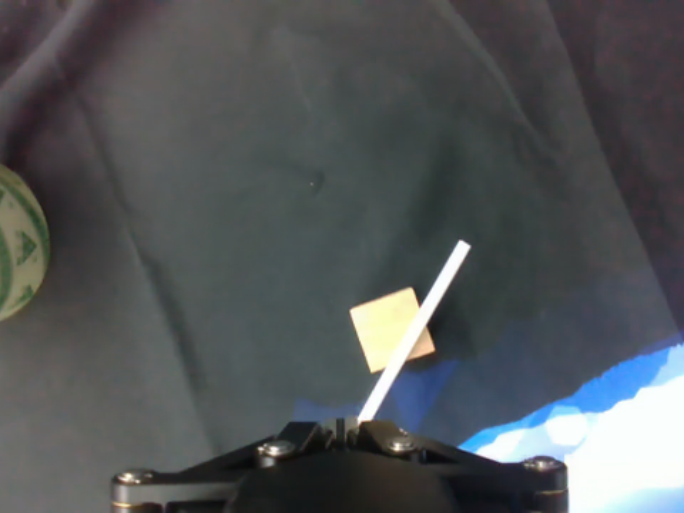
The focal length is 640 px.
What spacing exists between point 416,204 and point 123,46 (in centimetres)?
16.8

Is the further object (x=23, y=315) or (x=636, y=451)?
(x=23, y=315)

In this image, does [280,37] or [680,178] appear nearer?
[680,178]

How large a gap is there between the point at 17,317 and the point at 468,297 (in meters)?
0.224

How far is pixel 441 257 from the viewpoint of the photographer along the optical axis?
0.308m

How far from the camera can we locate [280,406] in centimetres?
31.2

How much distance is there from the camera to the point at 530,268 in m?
0.303

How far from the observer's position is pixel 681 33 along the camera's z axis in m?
0.302

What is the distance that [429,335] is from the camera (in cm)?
28.0

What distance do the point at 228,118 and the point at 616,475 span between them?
249 millimetres

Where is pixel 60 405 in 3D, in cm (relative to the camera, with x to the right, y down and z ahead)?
(-13.9, 7.4, 32.3)

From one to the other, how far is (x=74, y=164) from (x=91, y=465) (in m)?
0.149

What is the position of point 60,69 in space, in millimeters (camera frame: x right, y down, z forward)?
(-140, -93, 323)

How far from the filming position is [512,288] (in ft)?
0.997

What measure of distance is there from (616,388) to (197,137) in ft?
0.767

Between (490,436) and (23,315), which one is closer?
(490,436)

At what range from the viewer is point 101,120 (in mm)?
327

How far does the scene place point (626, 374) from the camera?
0.297 meters

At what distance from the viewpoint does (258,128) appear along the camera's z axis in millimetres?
319

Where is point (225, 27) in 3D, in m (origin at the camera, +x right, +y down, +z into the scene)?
(-0.058, -0.115, 0.323)

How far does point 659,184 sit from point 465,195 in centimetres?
8.9
